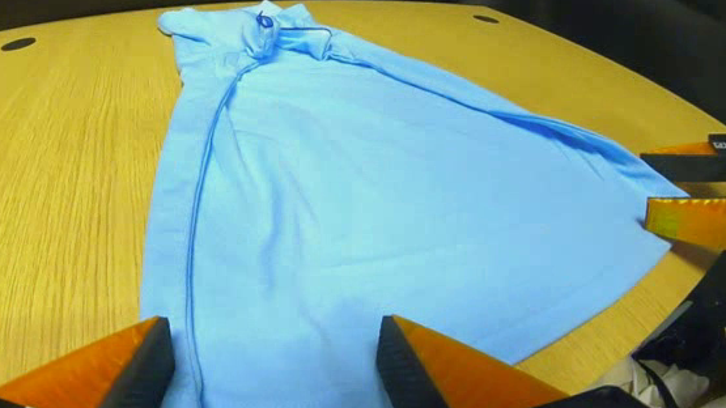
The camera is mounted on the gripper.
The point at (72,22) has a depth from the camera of 486mm.
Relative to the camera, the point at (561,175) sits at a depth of 283mm.
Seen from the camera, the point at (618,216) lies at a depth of 253mm.
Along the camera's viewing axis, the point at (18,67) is 341mm out.
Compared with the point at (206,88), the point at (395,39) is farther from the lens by 186mm.
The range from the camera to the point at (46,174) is 218mm.
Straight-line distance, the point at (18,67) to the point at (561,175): 568mm.
